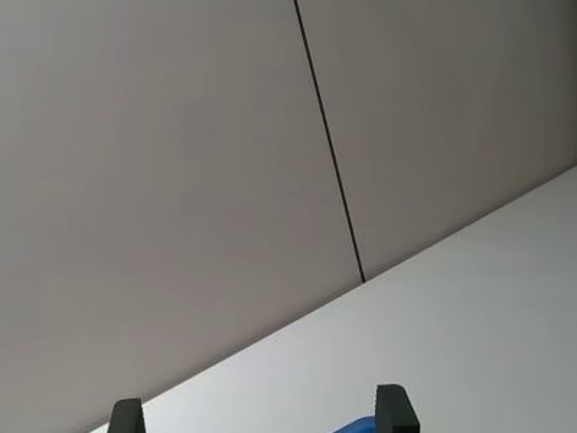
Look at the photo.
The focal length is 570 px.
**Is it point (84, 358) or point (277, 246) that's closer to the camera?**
point (84, 358)

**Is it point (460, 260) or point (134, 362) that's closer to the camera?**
point (134, 362)

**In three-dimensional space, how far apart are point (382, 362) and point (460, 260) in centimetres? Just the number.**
20.4

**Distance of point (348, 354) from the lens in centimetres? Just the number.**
55.1

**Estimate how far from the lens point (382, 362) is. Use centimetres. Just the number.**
52.7

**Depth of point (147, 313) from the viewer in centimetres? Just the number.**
54.7

